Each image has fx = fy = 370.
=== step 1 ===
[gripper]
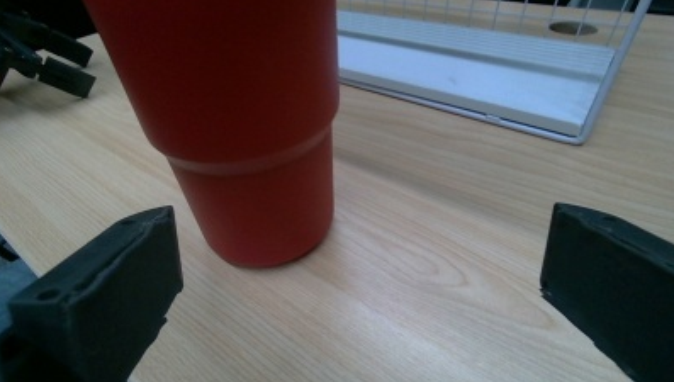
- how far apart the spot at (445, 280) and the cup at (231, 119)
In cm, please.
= 11.9
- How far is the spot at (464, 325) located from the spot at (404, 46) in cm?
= 29.3
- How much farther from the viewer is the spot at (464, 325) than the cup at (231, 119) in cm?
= 3.5
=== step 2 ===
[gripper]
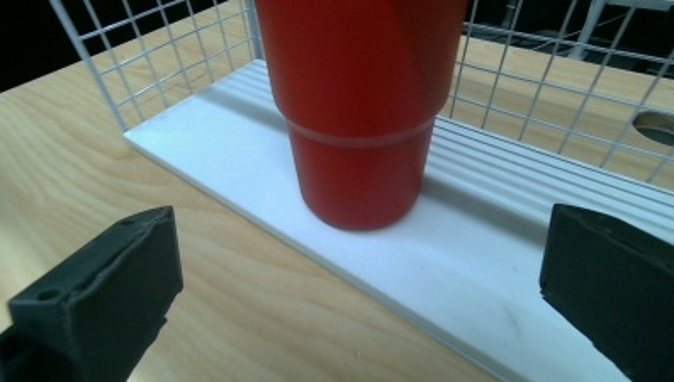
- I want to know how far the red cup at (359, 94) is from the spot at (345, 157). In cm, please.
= 3.6
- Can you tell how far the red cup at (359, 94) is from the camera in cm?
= 14.8
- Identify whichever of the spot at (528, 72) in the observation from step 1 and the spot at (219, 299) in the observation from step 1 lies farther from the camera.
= spot at (528, 72) in the observation from step 1
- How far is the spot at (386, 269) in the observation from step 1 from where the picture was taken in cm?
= 17.9
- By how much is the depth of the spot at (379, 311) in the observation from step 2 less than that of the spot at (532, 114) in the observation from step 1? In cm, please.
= 6.6
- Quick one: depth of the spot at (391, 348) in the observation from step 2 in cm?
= 17.8
